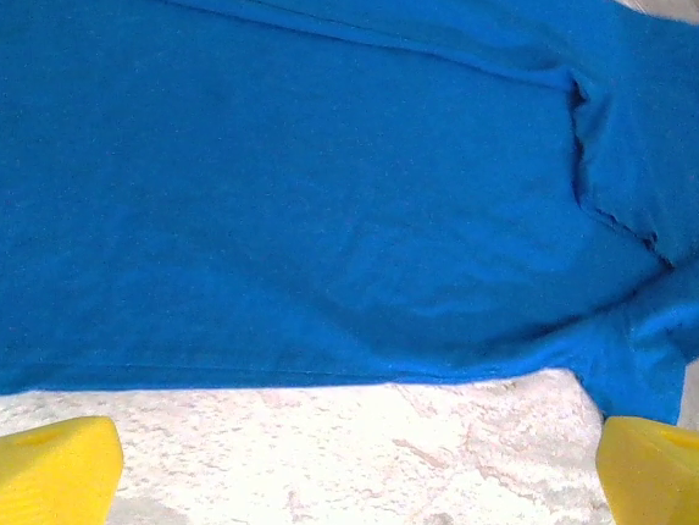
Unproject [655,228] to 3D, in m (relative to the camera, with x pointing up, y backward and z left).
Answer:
(0.029, -0.411, -0.266)

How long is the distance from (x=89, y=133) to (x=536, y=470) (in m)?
0.350

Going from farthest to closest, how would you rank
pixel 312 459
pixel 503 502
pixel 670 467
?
1. pixel 503 502
2. pixel 312 459
3. pixel 670 467

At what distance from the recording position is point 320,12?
28.8 cm

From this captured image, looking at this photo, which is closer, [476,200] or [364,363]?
[364,363]

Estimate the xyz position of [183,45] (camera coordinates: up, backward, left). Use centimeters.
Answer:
(11.4, -25.1, 8.7)

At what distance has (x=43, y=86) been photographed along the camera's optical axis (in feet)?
0.725

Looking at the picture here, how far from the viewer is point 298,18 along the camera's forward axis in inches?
11.02

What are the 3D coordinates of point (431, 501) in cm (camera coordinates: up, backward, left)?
(-14.9, -29.6, -5.1)

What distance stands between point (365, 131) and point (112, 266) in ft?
0.536

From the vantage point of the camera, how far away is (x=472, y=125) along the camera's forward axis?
0.336m

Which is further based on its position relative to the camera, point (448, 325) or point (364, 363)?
point (448, 325)

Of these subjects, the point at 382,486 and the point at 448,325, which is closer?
the point at 382,486

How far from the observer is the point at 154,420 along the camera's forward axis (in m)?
0.230

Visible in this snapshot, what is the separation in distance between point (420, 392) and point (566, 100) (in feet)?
0.856

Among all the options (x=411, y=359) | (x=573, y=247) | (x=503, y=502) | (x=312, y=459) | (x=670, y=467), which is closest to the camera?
(x=670, y=467)

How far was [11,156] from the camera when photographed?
212 millimetres

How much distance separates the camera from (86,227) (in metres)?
0.223

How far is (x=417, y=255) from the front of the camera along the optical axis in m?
0.305

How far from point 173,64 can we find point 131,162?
58mm

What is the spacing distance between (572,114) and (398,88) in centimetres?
16.4

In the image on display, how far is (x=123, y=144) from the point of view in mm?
234

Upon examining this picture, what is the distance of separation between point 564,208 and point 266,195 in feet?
0.781
